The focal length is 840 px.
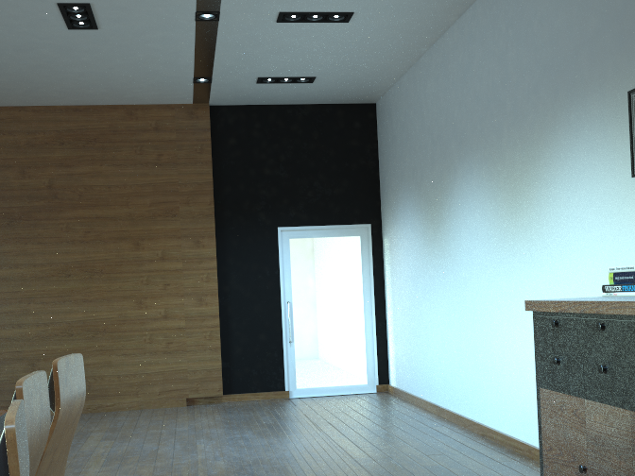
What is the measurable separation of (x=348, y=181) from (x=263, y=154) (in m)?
1.13

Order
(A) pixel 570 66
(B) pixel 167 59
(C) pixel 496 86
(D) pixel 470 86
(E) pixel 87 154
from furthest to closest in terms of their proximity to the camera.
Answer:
(E) pixel 87 154
(B) pixel 167 59
(D) pixel 470 86
(C) pixel 496 86
(A) pixel 570 66

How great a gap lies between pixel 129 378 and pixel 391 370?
10.7 ft

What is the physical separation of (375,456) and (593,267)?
2390 millimetres

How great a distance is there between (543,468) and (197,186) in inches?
271

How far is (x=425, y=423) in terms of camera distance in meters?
8.04

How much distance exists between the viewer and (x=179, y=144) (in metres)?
10.4

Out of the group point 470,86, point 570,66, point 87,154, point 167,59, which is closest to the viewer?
point 570,66

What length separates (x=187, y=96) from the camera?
33.0 ft

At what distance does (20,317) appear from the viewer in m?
9.91

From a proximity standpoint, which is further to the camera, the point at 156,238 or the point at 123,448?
the point at 156,238

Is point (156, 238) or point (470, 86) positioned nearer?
point (470, 86)

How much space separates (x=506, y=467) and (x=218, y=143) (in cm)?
599

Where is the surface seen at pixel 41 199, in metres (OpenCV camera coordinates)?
(-3.31, -0.46, 10.05)

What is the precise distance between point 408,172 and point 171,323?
134 inches

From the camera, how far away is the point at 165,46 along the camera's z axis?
8043mm

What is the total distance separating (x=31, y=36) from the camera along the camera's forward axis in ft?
24.7

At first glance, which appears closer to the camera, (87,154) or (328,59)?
(328,59)

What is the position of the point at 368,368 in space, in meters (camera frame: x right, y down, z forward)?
(0.65, 1.67, 10.62)

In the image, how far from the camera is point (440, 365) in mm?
8457

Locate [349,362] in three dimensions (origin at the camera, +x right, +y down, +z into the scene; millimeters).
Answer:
(404, 1587, 10616)

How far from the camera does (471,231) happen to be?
7437mm

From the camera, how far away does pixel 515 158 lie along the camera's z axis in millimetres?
6435
